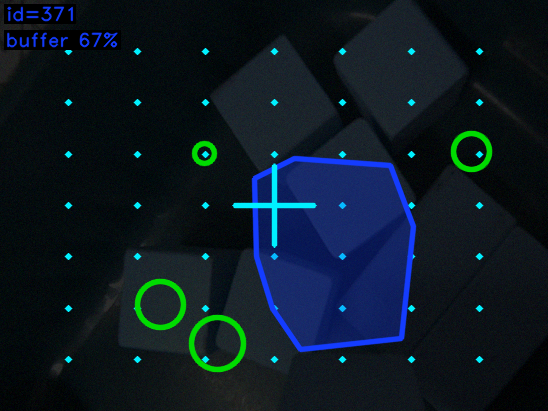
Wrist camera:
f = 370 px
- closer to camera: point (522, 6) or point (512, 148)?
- The closer one is point (522, 6).
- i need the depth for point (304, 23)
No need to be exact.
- I'd estimate 14 centimetres.
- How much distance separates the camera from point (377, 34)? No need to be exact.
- Maybe 11 centimetres.
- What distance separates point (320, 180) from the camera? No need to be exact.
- Looks like 11 centimetres.
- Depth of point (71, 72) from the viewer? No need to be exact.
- I'd say 11 centimetres.
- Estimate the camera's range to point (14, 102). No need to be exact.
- Approximately 10 centimetres.
